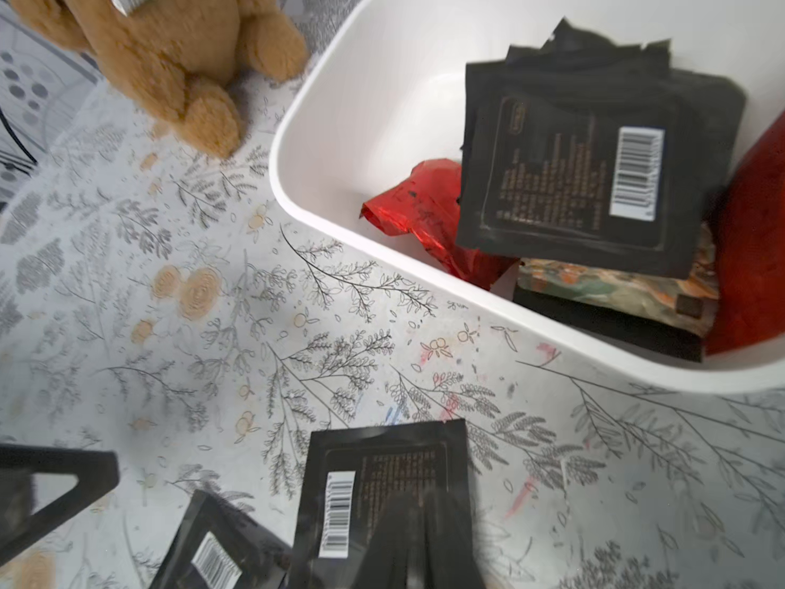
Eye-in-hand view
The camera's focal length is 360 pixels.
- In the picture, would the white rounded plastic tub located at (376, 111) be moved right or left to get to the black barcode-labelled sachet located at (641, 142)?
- right
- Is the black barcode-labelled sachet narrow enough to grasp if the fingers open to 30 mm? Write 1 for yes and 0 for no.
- 1
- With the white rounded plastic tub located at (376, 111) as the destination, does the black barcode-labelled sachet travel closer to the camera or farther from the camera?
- farther
